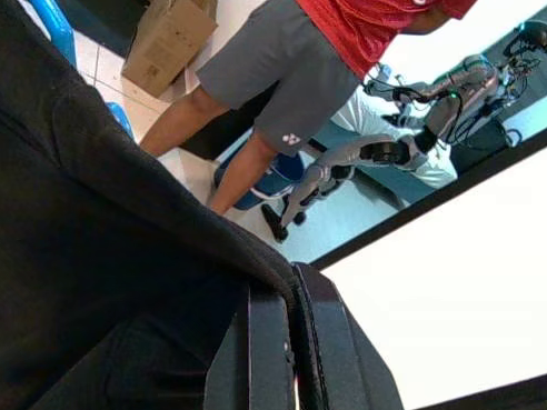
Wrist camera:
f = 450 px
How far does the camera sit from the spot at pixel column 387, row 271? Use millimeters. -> The spot at pixel column 387, row 271 sits about 895 millimeters away.
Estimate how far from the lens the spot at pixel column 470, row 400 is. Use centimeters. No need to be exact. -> 74 centimeters, roughly.
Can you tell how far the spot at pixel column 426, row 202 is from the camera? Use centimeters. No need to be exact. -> Around 88 centimeters.
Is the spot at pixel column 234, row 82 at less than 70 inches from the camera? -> yes
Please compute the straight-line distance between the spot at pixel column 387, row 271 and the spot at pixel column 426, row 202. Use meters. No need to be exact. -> Looks like 0.15 meters.
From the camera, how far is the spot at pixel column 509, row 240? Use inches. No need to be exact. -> About 30 inches from the camera.
